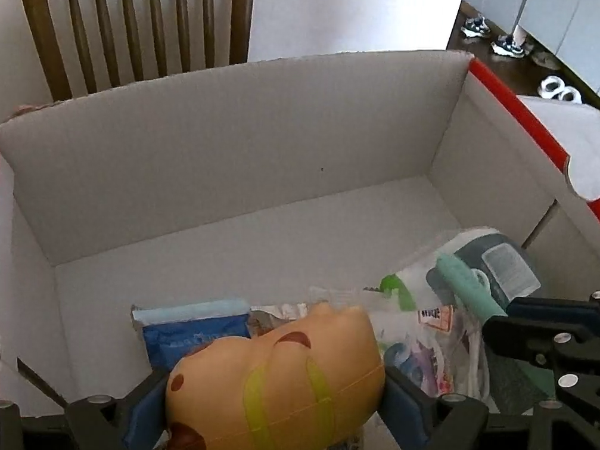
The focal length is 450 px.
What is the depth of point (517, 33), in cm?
201.9
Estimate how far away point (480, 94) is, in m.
0.238
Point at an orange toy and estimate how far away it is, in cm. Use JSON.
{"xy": [261, 403], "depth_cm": 11.8}
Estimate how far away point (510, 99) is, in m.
0.219
